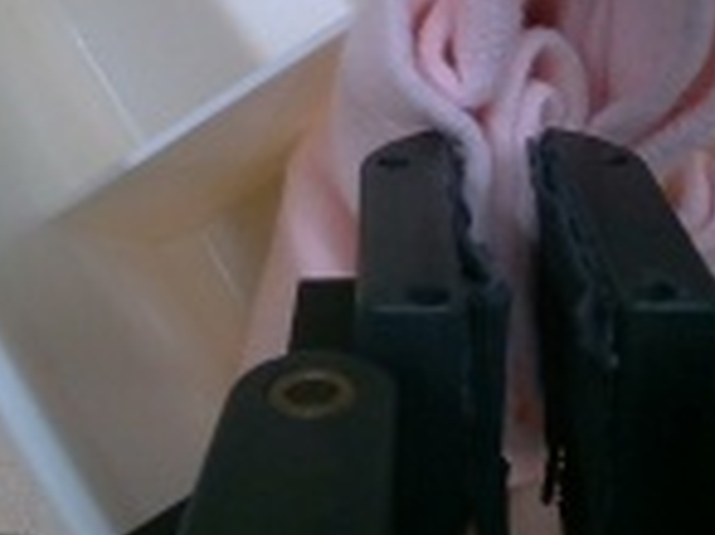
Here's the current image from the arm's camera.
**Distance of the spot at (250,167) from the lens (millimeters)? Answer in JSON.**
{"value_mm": 140}

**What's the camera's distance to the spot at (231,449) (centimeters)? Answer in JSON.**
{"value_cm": 6.5}

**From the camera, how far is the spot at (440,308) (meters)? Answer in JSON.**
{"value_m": 0.072}

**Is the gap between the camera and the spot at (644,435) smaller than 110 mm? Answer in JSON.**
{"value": true}

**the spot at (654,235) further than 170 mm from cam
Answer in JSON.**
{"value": false}

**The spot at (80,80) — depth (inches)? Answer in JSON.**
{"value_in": 6.2}

